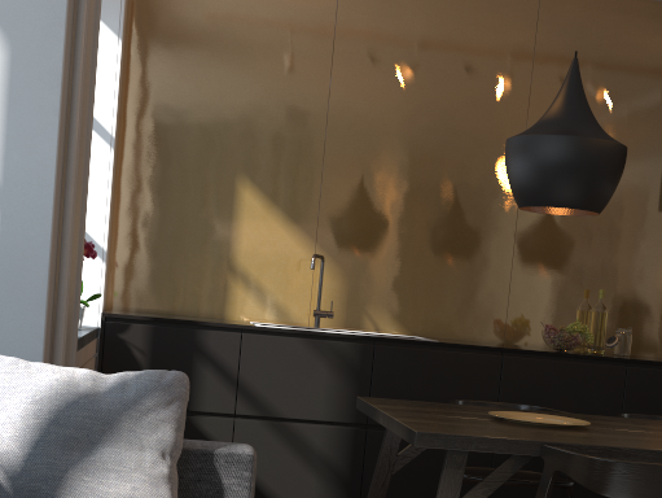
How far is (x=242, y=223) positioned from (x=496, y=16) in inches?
68.2

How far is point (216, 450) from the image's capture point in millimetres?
2783

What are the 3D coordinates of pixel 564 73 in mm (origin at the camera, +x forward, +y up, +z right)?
(6300, 925, 1245)

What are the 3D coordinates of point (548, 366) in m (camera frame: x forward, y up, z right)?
(5.51, -0.57, 1.05)

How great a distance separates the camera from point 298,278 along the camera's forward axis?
607 cm

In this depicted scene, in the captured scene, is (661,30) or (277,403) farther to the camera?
(661,30)

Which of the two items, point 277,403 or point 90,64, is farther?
point 277,403

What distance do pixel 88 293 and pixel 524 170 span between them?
2.42 m

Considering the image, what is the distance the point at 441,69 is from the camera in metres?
6.21

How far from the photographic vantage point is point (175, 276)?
5.98 m

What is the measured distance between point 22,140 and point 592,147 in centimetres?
181

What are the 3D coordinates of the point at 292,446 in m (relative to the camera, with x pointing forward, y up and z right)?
(5.33, -0.93, -0.18)

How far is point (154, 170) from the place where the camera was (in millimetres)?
5981

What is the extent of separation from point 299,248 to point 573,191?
2.45 m

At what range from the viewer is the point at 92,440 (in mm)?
2584

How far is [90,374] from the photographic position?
8.91 feet

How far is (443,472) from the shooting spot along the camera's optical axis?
3.39 m

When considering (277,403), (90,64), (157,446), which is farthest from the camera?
(277,403)

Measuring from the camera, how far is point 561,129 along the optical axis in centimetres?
386

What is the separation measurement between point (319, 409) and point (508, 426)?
5.71 feet

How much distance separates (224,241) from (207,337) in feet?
2.80

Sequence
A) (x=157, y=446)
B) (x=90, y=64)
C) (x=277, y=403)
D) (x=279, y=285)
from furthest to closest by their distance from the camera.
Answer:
(x=279, y=285)
(x=277, y=403)
(x=90, y=64)
(x=157, y=446)

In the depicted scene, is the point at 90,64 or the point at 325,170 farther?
the point at 325,170
